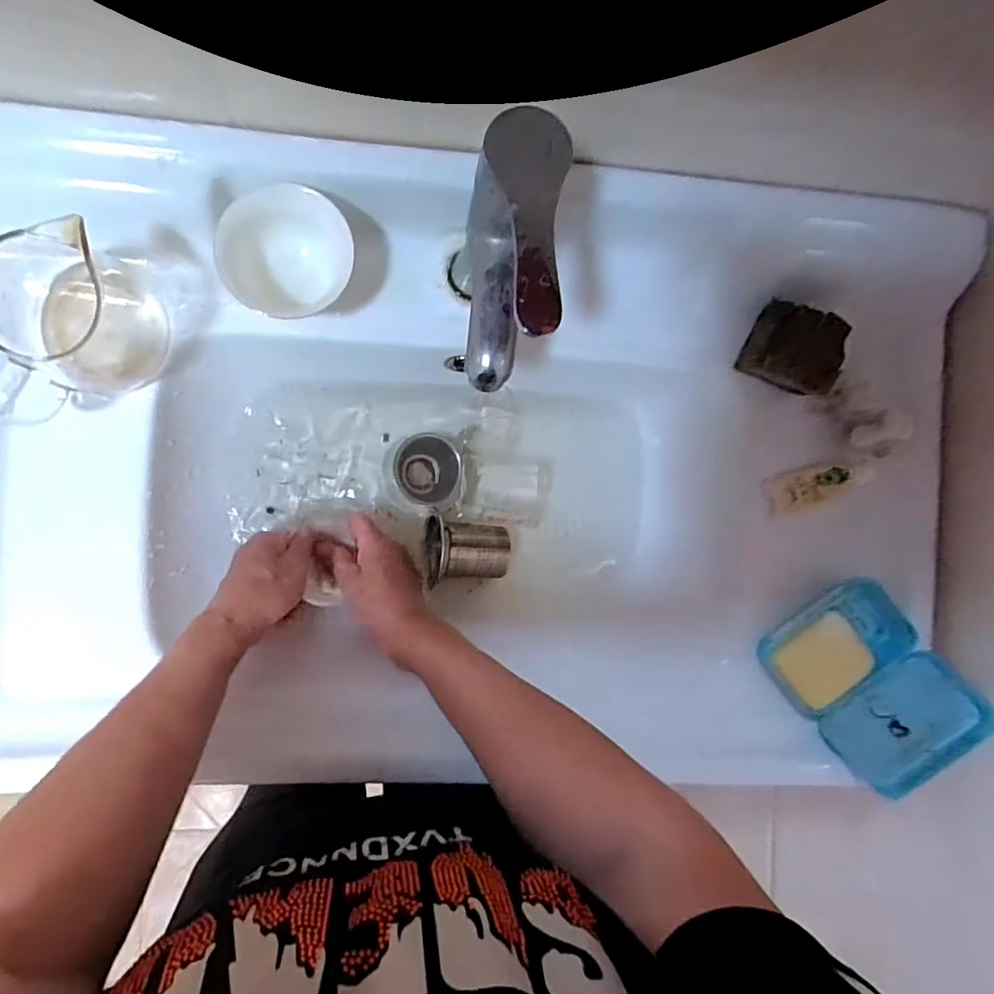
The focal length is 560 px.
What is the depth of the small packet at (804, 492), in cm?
47.3
